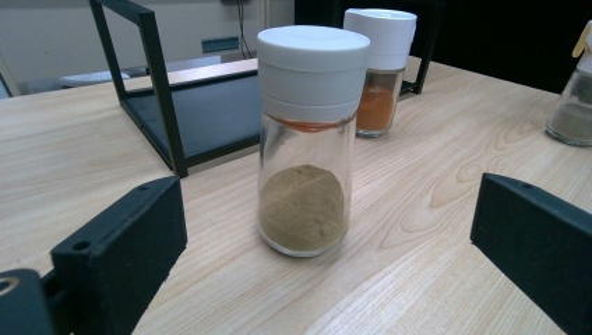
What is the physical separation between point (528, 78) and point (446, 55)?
220 millimetres

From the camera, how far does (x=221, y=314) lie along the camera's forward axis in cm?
17.9

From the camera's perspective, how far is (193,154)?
30.0cm

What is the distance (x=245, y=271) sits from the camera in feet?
0.68

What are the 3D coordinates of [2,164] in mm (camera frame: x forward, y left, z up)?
(299, 292, 4)

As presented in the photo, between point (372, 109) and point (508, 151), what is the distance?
17.7 centimetres

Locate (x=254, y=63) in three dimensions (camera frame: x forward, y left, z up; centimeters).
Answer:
(63.3, 8.6, 21.8)

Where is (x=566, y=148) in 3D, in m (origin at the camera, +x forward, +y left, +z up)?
(0.375, -0.336, 0.024)

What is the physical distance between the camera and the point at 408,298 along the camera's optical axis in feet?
0.65

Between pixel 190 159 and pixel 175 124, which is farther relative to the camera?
pixel 190 159

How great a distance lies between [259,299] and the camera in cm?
19.1

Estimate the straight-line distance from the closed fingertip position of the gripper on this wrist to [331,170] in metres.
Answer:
0.07

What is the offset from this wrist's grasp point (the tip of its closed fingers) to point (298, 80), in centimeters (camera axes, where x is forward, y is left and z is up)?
(3.5, 0.9, 5.0)

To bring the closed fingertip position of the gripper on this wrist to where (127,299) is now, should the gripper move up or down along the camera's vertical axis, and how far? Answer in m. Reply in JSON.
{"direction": "down", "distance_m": 0.021}

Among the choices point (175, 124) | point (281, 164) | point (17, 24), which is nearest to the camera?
point (281, 164)

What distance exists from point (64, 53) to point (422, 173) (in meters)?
1.63

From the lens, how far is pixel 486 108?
0.47 meters

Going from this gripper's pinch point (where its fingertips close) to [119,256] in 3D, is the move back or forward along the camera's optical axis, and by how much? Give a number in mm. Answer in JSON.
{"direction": "back", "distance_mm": 52}

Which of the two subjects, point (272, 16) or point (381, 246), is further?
point (272, 16)

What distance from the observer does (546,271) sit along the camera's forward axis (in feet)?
0.23

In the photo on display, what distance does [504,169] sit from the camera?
1.087ft

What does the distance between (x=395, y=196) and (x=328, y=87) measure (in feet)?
0.56

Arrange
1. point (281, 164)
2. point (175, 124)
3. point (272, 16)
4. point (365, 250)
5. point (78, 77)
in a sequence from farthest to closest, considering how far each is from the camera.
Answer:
point (272, 16) → point (78, 77) → point (175, 124) → point (365, 250) → point (281, 164)

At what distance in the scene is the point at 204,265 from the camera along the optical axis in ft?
0.69

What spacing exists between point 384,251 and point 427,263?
0.103 feet

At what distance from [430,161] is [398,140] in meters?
0.05

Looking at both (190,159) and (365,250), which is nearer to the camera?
(365,250)
